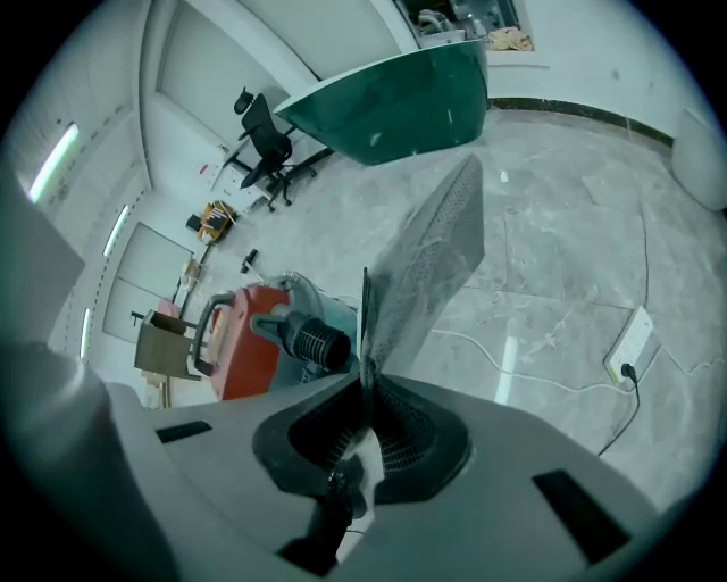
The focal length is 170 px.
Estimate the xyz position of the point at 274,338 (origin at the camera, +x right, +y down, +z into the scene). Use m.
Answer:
(-0.116, 0.062, 0.203)

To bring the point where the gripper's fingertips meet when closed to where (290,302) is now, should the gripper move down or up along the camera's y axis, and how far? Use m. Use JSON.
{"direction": "up", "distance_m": 0.031}

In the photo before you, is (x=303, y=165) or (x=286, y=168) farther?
(x=303, y=165)

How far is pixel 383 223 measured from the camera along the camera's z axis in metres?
0.760

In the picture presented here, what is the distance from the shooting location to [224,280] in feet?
6.173

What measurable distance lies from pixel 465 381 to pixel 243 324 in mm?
520

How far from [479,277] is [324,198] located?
1.164 m

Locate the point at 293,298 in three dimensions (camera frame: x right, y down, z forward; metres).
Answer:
(-0.127, 0.014, 0.296)

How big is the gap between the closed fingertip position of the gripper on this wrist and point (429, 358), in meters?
0.438

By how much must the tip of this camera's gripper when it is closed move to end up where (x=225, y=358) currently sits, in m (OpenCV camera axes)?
(-0.188, 0.043, 0.087)

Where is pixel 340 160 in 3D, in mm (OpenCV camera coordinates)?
(-217, -1202, 1354)

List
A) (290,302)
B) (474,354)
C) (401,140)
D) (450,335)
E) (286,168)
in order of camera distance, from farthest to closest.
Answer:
(286,168) > (401,140) > (450,335) > (474,354) > (290,302)

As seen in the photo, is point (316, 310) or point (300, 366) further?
point (316, 310)

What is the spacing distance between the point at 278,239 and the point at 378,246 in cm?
99.9

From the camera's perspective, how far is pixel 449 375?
42.2cm

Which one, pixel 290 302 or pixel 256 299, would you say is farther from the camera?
pixel 290 302

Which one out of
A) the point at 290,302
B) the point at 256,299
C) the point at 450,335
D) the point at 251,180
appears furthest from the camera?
the point at 251,180

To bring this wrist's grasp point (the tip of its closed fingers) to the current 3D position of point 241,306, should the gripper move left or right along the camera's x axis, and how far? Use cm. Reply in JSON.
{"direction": "left", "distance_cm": 17.6}

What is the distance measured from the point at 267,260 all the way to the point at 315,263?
2.102ft

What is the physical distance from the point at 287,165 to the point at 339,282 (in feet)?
5.598

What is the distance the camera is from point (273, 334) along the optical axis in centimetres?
20.2

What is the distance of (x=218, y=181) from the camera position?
1.607m

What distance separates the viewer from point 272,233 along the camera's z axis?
146.0 cm

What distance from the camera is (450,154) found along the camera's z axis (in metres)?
0.721

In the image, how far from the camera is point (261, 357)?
0.682 ft

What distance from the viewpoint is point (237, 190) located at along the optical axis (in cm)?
177.0

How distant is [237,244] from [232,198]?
0.721 m
